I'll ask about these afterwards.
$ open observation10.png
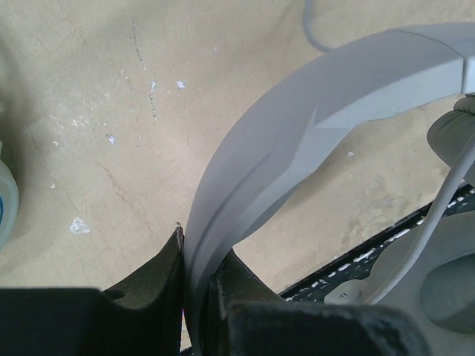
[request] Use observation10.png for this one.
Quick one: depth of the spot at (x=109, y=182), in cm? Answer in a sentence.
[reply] The distance from the camera to the spot at (x=109, y=182) is 26.4 centimetres.
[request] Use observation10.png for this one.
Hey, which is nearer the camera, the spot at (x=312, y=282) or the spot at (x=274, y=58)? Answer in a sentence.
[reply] Of the spot at (x=312, y=282) and the spot at (x=274, y=58), the one in front from the camera's view is the spot at (x=274, y=58).
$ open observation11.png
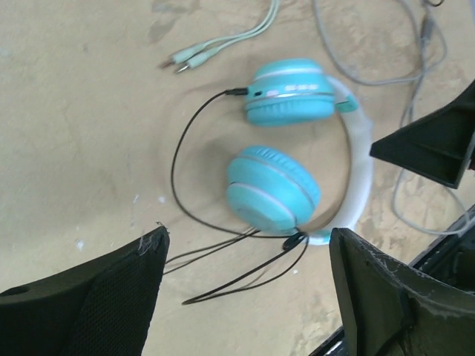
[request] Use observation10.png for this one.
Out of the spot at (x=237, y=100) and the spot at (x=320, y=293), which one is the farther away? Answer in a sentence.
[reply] Between the spot at (x=320, y=293) and the spot at (x=237, y=100), the one that lies farther from the camera is the spot at (x=320, y=293).
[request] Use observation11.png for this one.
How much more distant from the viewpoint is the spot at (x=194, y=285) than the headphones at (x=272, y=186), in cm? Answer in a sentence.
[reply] The depth gap between the headphones at (x=272, y=186) and the farther spot at (x=194, y=285) is 4.4 centimetres.
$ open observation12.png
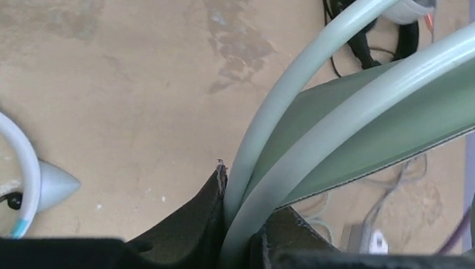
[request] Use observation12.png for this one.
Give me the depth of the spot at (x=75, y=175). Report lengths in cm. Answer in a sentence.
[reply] In camera coordinates, the spot at (x=75, y=175) has a depth of 42.7 centimetres.
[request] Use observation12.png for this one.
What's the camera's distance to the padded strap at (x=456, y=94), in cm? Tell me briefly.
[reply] The padded strap at (x=456, y=94) sits 9.4 centimetres from the camera.
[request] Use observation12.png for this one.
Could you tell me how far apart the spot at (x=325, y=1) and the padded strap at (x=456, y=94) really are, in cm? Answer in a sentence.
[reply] The spot at (x=325, y=1) and the padded strap at (x=456, y=94) sit about 52.0 centimetres from each other.
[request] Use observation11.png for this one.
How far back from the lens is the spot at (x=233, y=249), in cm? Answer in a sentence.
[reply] Along the camera's viewing axis, the spot at (x=233, y=249) is 31.8 centimetres out.
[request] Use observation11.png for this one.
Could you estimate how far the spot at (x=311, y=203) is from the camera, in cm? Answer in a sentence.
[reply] The spot at (x=311, y=203) appears at a camera distance of 27.2 centimetres.
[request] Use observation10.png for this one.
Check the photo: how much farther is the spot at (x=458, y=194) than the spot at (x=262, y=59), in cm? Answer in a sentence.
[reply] The range offset of the spot at (x=458, y=194) beyond the spot at (x=262, y=59) is 8.2 centimetres.
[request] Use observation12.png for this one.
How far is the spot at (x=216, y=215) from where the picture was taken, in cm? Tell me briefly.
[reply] The scene depth at the spot at (x=216, y=215) is 10.2 centimetres.
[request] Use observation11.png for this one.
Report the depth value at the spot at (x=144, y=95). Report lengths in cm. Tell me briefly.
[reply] The spot at (x=144, y=95) sits 28.9 centimetres from the camera.
